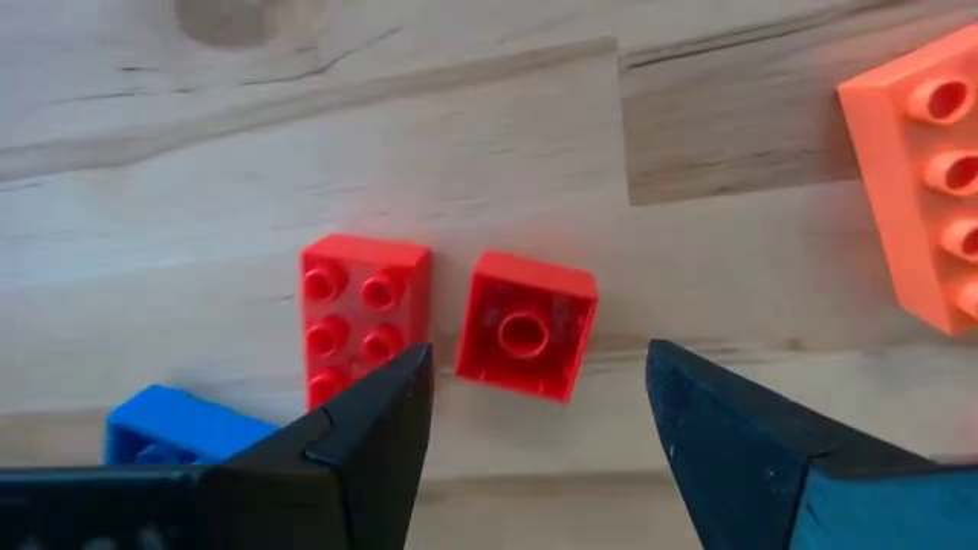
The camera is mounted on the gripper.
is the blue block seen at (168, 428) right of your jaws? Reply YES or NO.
NO.
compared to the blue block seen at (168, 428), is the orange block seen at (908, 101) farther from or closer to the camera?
Closer.
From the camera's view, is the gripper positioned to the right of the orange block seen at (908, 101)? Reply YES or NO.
NO.
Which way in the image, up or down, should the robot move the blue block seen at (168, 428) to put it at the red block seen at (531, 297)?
Up.
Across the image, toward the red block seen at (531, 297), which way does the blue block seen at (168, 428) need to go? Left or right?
Right.
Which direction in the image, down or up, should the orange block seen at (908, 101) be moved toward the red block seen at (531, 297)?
Down.
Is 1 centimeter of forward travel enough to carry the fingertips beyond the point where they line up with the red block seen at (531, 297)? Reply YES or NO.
NO.
